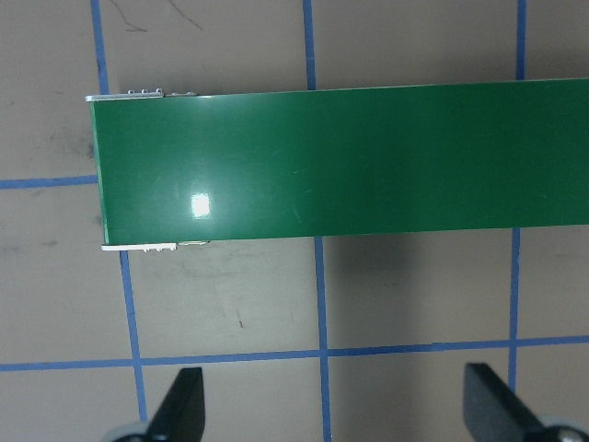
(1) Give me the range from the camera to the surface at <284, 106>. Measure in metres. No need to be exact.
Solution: 0.43
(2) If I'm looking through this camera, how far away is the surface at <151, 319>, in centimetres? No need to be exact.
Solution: 54
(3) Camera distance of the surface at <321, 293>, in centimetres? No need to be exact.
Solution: 53
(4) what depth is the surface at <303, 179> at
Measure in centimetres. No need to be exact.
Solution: 44
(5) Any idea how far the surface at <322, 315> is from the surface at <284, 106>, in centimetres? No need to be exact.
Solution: 26
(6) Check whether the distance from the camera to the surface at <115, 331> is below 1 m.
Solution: Yes.
